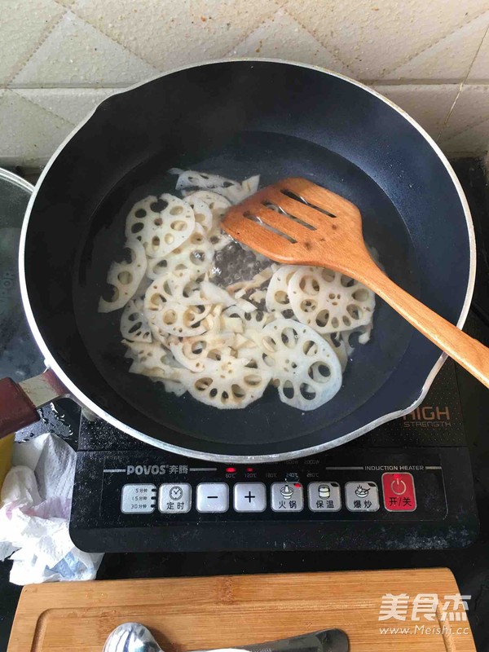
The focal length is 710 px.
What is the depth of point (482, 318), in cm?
55.7
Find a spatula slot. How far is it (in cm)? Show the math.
Location: (288, 214)
Edges: (262, 201), (316, 230)
Size in pixels = sqrt((316 - 262)^2 + (230 - 201)^2) = 61 px
Real size ≈ 4.6 cm
Distance from the camera = focal length * real size / size in pixels = 710 * 4.6 / 61 = 53.5 cm
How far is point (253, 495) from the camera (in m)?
0.463
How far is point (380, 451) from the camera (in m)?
0.477
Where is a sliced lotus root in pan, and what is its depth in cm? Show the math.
Location: (301, 364)
Edges: (273, 321), (325, 402)
Size in pixels = sqrt((325 - 273)^2 + (402 - 321)^2) = 96 px
Real size ≈ 6.7 cm
Distance from the camera = focal length * real size / size in pixels = 710 * 6.7 / 96 = 49.6 cm
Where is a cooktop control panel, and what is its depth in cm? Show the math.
Location: (282, 495)
Edges: (73, 504), (471, 478)
Size in pixels = sqrt((471 - 73)^2 + (504 - 478)^2) = 399 px
Real size ≈ 26.2 cm
Distance from the camera = focal length * real size / size in pixels = 710 * 26.2 / 399 = 46.6 cm
